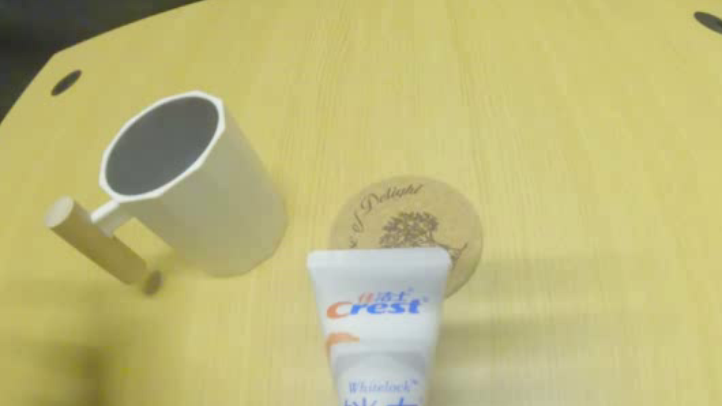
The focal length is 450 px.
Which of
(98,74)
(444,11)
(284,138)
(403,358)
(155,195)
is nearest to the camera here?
(403,358)

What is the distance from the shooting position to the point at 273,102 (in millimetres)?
358

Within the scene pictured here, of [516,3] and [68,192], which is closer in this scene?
[68,192]

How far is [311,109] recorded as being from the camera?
343mm

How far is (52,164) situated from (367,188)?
1.110 ft

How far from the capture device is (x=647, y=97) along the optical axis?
12.03 inches

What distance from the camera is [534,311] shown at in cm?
21.2

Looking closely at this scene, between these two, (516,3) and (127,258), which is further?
(516,3)

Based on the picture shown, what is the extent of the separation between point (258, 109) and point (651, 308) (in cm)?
32.1

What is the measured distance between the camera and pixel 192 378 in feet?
0.712

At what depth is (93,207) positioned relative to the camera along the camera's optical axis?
1.050ft

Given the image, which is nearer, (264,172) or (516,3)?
(264,172)

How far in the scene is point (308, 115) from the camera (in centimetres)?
33.9

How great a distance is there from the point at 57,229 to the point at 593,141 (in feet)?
1.059

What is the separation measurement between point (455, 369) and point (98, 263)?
0.193 metres

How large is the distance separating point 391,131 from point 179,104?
14.8cm

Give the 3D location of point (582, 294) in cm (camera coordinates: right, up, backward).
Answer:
(11.8, -5.0, -21.3)

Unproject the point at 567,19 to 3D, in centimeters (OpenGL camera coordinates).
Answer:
(20.6, 22.7, -39.8)

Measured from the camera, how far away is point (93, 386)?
0.221 meters

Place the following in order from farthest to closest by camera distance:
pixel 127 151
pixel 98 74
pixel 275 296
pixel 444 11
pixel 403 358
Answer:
pixel 98 74, pixel 444 11, pixel 275 296, pixel 127 151, pixel 403 358

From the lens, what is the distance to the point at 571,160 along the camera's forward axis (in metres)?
0.272

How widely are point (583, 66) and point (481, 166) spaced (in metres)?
0.171

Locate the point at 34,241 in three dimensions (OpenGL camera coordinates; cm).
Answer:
(-28.3, -2.1, -31.4)
